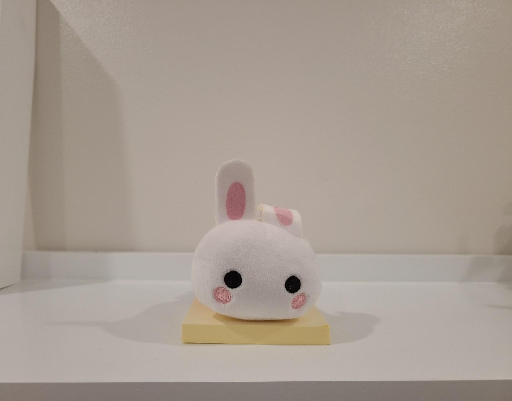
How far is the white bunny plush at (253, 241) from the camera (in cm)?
20.6
